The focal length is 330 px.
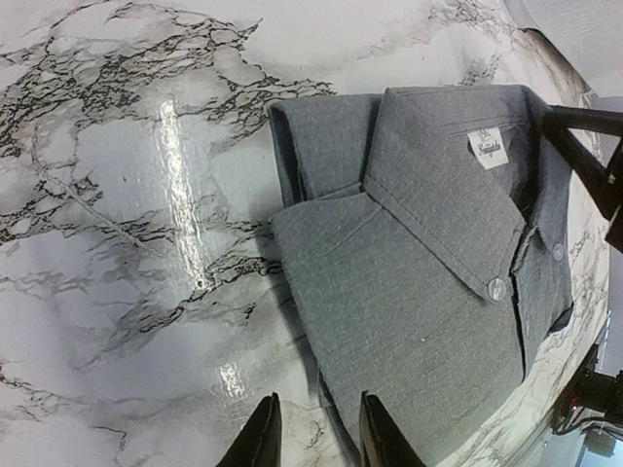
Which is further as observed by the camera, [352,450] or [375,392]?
[352,450]

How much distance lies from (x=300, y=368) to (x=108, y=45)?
173 mm

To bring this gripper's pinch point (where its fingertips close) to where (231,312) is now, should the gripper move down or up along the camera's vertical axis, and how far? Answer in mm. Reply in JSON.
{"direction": "up", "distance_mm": 22}

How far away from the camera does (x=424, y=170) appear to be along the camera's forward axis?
0.147 metres

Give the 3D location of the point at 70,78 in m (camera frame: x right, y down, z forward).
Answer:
(-0.102, -0.067, 0.097)

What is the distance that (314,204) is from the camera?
0.130 meters

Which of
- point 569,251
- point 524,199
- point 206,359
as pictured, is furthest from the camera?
point 569,251

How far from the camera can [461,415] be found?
6.78 inches

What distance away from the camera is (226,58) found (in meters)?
0.129

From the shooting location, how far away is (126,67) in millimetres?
109

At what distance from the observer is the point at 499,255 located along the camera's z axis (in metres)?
0.169

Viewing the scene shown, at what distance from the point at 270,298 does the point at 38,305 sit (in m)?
0.102

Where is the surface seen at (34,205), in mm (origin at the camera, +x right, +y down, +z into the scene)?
(-111, -13, 95)

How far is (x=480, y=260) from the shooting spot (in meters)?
0.163

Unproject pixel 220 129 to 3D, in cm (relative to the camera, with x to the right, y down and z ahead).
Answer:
(-4.1, -4.7, 13.0)

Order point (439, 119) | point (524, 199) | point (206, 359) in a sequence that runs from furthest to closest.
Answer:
point (524, 199), point (439, 119), point (206, 359)

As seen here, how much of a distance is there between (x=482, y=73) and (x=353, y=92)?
0.141 metres

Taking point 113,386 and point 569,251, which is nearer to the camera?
point 113,386

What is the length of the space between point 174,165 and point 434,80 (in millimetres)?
170

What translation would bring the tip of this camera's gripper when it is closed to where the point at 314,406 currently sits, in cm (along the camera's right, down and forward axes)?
(-0.2, 3.3, 6.3)

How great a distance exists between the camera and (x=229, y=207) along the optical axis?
13.4 centimetres

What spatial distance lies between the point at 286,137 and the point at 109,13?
0.343ft

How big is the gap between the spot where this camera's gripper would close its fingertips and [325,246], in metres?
0.065

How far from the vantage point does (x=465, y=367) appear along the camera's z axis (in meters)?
0.168

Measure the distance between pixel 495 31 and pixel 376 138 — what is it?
0.230 meters

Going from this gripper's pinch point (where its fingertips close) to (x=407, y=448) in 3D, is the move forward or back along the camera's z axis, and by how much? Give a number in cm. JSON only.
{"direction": "back", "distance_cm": 3.1}
